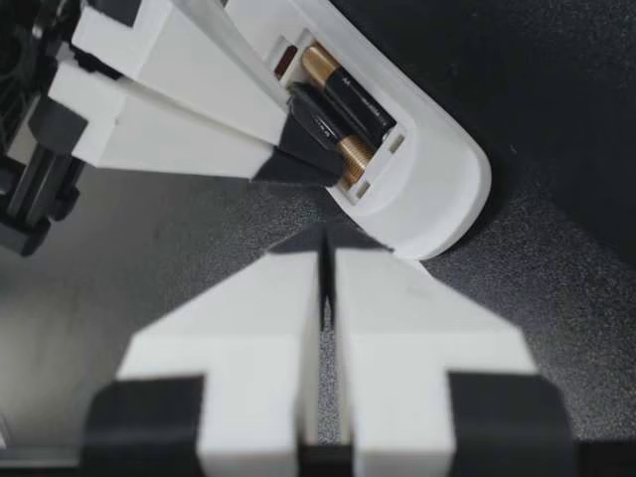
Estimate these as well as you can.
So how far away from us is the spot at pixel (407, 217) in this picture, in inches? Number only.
8.4
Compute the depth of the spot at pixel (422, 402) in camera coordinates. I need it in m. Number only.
0.060
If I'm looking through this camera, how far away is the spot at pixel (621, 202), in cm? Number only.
18.5
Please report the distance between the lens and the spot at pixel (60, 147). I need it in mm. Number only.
165
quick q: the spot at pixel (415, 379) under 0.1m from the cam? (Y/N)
Y
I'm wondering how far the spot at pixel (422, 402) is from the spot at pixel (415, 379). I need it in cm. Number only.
0.3
